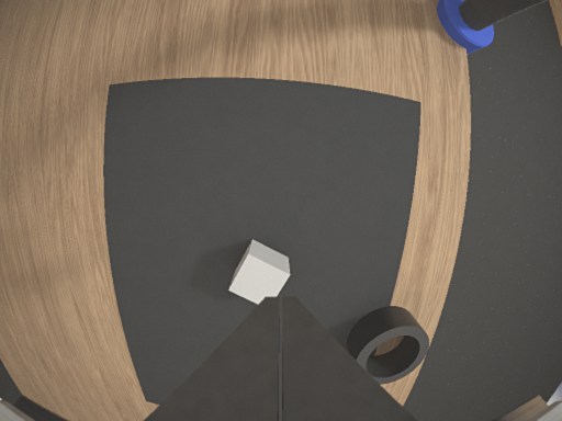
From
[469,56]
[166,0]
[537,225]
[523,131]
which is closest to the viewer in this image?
[166,0]

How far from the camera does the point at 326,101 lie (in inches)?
10.46

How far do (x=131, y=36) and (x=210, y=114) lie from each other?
0.16 metres

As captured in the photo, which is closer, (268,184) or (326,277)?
(268,184)

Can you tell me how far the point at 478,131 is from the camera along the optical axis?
1067mm

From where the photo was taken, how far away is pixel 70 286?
1.023 ft

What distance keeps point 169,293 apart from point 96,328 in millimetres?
179

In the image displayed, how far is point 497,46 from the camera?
95.8 cm

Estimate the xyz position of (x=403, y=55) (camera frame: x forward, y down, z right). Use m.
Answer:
(0.255, -0.185, 0.146)

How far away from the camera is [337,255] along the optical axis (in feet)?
0.99

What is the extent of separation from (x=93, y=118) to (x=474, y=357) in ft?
7.75

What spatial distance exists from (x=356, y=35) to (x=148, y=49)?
245mm

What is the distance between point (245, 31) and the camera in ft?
0.82

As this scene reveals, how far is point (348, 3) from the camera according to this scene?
242 mm

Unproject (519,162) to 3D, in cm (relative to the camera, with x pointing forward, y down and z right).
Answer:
(110.0, -28.2, 141.0)

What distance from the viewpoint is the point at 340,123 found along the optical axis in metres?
0.27

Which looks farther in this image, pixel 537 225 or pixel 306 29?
pixel 537 225
